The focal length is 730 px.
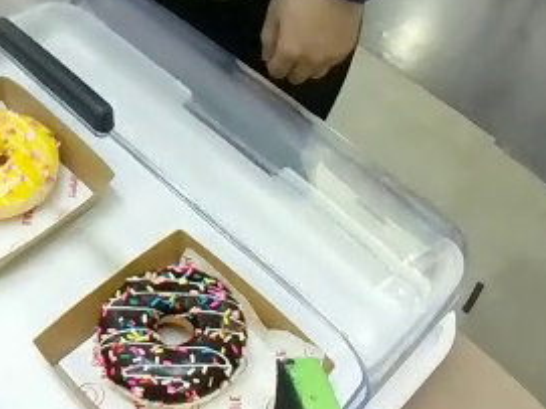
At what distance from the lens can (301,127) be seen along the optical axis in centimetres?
40.7

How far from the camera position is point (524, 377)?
1463mm

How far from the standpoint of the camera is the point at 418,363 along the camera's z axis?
1.565ft

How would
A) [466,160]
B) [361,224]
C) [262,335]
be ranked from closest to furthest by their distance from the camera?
[361,224] → [262,335] → [466,160]

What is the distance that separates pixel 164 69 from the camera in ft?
1.405

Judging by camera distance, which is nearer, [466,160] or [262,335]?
[262,335]

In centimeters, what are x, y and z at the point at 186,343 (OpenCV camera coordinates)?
(-5.1, 8.5, 44.1)

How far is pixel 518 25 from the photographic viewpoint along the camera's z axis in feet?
7.137

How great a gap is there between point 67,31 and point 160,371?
0.715ft

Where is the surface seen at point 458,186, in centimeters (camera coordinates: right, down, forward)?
(45.3, -3.9, 174.5)

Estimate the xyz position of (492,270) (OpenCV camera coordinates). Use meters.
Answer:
(0.502, 0.153, 1.614)

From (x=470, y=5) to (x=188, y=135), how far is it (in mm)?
2013

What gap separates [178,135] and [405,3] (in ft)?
6.259

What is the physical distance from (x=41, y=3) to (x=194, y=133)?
5.77 inches

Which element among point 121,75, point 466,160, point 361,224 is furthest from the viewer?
point 466,160

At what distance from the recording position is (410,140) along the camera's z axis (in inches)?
71.38

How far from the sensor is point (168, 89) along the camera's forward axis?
41.5 centimetres

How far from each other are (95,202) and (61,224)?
0.032 m

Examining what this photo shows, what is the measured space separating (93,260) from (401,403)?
0.764ft

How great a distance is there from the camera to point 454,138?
1.841 metres

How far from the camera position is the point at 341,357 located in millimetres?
466

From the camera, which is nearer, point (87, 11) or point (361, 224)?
point (361, 224)
